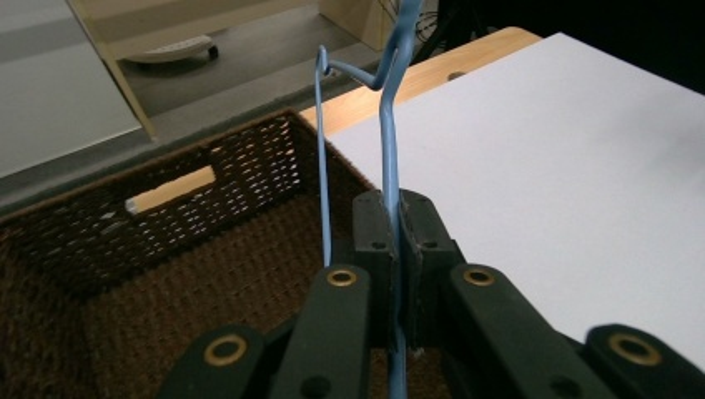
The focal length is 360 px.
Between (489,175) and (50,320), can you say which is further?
(489,175)

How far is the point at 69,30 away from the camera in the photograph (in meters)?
1.047

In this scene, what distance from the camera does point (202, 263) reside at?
37.1 cm

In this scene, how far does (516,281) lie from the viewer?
364 mm

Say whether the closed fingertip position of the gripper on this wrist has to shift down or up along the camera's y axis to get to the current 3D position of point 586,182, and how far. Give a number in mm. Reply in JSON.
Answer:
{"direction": "up", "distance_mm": 30}

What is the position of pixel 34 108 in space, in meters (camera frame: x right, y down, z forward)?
(-0.984, -0.281, 1.105)

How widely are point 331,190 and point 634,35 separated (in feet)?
3.106

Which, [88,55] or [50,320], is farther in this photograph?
[88,55]

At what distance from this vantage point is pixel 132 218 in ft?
1.074

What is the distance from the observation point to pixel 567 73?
608mm

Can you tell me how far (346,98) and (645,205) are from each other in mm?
432

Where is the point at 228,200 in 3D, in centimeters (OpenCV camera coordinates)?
(-13.1, 0.1, 38.1)

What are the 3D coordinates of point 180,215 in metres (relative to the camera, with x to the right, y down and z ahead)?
(-0.171, 0.015, 0.357)

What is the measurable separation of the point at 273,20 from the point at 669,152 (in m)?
2.019

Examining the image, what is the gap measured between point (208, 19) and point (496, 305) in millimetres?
1493

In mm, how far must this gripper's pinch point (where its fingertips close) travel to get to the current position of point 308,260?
270

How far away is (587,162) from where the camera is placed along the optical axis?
0.474 meters

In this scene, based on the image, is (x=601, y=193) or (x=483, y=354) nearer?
(x=483, y=354)

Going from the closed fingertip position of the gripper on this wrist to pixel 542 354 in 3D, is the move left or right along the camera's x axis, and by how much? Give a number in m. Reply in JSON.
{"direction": "right", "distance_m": 0.018}

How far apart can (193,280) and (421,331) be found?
0.331m

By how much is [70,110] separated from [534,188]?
1.382 m

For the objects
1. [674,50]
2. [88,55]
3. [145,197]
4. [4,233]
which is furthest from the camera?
[88,55]

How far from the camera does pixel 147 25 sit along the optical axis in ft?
3.896

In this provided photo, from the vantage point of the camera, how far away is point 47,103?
1119 mm

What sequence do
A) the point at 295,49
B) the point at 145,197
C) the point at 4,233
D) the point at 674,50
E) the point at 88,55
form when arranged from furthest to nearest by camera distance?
the point at 295,49 > the point at 88,55 > the point at 674,50 > the point at 145,197 > the point at 4,233

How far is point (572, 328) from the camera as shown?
334 mm

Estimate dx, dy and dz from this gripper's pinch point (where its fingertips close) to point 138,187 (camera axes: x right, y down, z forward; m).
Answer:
(-0.196, -0.019, 0.199)
